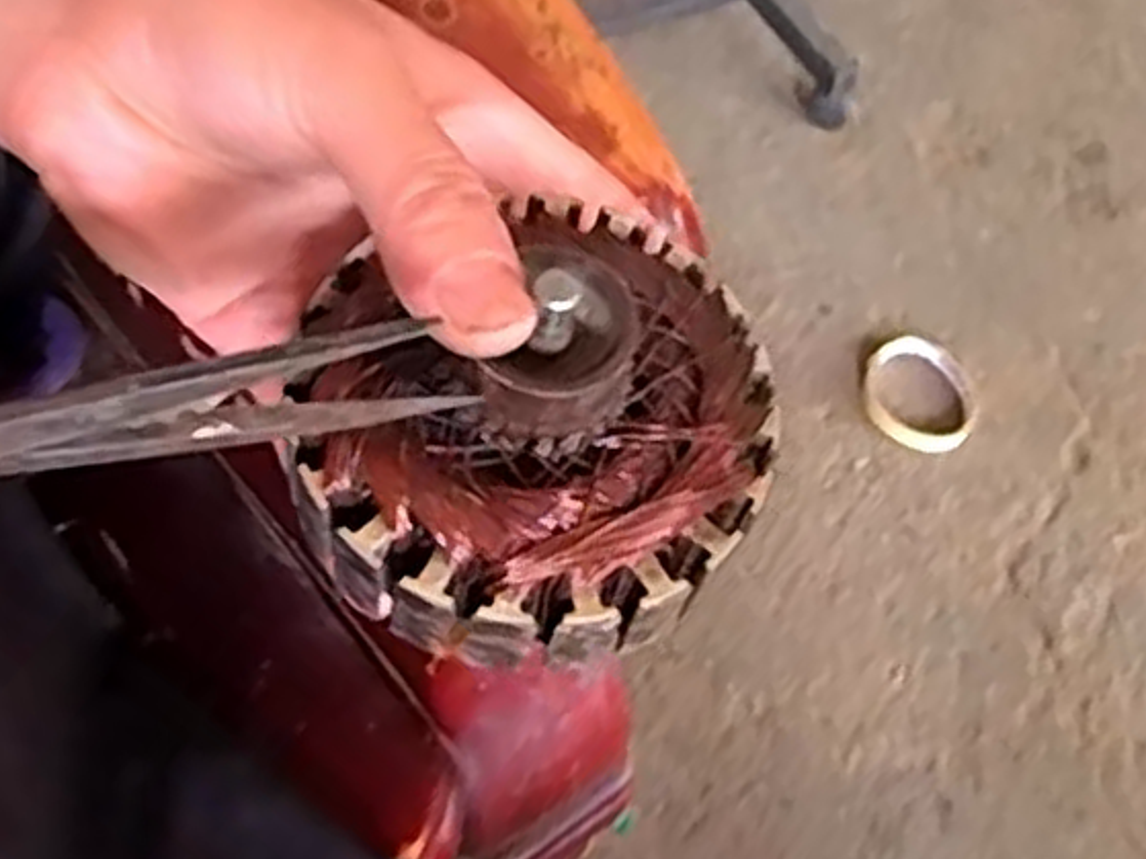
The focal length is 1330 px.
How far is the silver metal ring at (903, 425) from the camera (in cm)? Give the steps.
Edge pixels: (918, 335), (918, 453)
Real size ≈ 8.4 cm
Size in the image = 453 − 335 = 118 px
Distance from the camera = focal length × real size ÷ size in the image = 1330 × 8.4 ÷ 118 = 94.7 cm
